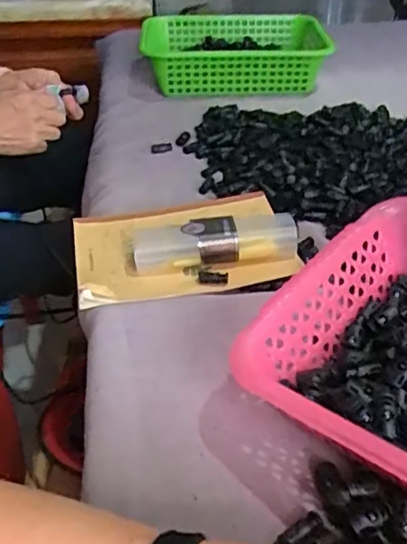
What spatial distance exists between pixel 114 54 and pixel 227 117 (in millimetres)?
372

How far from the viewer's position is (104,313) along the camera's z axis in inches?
20.42

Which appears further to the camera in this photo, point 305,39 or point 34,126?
point 305,39

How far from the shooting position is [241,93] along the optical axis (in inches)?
36.44

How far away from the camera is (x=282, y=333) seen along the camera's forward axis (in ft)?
1.338

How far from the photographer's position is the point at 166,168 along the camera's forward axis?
0.765 metres

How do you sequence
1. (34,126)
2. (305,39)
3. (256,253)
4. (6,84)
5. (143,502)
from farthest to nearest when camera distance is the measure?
(305,39) > (6,84) > (34,126) > (256,253) > (143,502)

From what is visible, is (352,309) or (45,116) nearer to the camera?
(352,309)

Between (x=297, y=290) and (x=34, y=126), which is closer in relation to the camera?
(x=297, y=290)

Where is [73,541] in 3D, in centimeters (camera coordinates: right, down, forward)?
(-6.1, 12.7, 29.0)

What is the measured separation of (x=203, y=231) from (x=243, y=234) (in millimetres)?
38

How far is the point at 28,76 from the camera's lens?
2.804 feet

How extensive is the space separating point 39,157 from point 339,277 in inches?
19.91

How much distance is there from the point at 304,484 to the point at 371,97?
2.652 ft

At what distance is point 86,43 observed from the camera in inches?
66.30

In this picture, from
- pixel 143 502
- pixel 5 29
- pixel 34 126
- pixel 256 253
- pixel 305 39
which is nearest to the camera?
pixel 143 502

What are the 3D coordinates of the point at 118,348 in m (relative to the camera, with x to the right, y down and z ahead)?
(-0.069, 0.061, 0.484)

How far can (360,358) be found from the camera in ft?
1.354

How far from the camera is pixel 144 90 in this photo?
0.927 m

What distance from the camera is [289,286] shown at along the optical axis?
16.57 inches

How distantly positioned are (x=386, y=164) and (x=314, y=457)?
420mm

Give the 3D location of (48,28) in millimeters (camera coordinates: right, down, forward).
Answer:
(-437, -684, 1657)

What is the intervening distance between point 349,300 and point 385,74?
81.2cm
